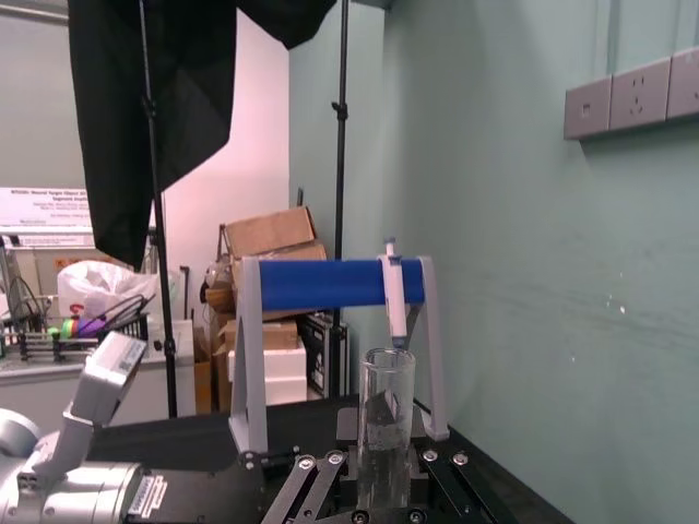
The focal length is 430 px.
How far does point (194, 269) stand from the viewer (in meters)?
2.563

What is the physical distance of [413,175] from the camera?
51.35 inches

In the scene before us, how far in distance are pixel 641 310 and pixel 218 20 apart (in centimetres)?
118.3

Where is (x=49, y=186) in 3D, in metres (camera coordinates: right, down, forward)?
(-1.671, -0.455, 2.340)

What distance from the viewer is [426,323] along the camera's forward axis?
67.3 cm

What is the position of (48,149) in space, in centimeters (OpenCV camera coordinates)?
(-166.8, -65.6, 232.7)

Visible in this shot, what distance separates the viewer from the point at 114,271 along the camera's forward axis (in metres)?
1.368

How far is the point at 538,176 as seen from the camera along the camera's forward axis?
86.1 cm

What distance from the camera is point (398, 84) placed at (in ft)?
4.505

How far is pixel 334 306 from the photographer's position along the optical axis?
2.014 feet

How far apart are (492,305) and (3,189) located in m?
2.568

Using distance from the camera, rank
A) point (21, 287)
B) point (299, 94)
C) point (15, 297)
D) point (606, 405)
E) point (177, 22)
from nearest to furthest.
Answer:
1. point (606, 405)
2. point (177, 22)
3. point (15, 297)
4. point (21, 287)
5. point (299, 94)

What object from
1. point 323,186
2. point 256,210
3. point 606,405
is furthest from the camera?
point 256,210

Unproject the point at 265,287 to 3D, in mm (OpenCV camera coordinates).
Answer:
(-116, 25, 570)

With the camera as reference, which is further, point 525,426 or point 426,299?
point 525,426

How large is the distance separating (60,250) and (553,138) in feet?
5.259

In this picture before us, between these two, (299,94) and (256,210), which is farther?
(256,210)

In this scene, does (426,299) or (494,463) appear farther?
(426,299)

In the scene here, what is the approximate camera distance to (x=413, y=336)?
1313 millimetres

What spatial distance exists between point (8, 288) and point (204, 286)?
41.78 inches

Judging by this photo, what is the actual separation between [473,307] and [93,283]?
112.2 cm

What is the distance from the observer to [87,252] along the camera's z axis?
1.549 meters

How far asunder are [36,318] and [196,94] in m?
0.809
